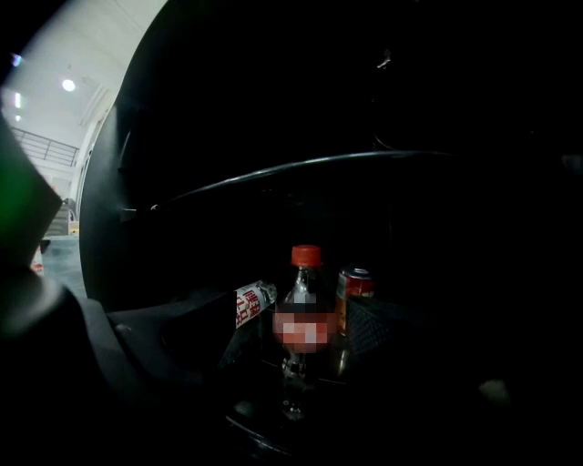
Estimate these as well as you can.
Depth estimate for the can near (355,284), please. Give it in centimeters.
20.8 cm

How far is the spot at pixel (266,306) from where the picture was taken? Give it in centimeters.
28.5 cm

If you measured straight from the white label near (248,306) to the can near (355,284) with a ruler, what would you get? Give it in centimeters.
19.9 cm

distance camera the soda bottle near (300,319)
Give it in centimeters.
13.3 cm

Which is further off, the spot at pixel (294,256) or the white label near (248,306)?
the white label near (248,306)

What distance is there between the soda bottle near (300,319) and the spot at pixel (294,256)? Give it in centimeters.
7.0 cm

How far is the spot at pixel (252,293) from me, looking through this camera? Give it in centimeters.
26.1 cm

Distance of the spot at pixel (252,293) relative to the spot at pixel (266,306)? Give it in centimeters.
5.5 cm

